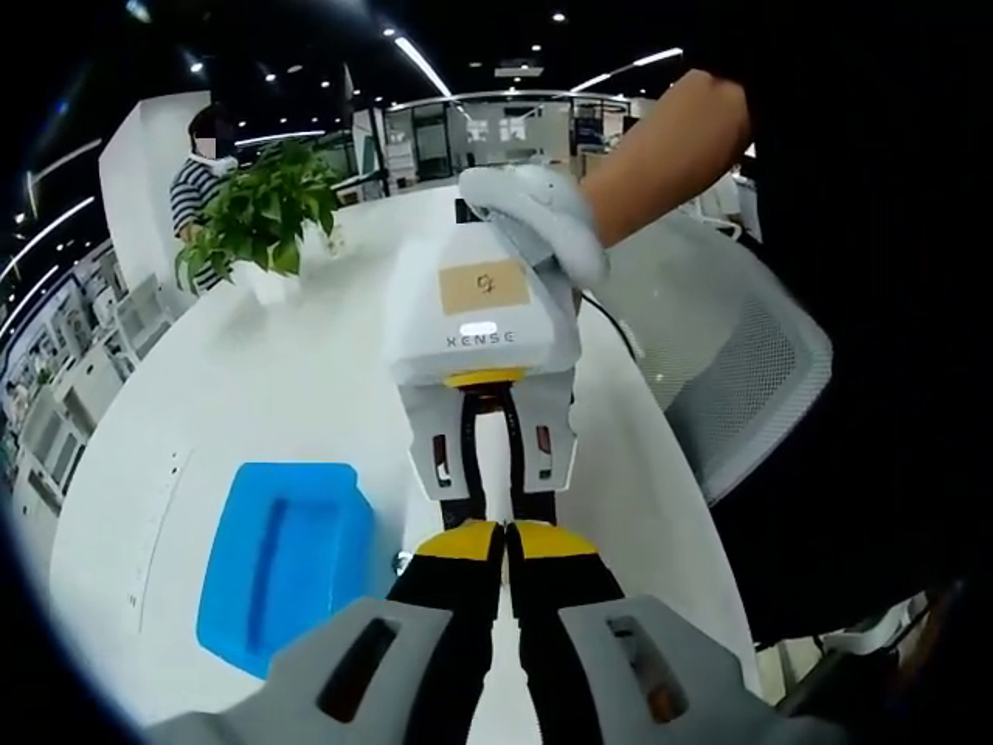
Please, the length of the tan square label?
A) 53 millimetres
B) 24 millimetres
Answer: B) 24 millimetres
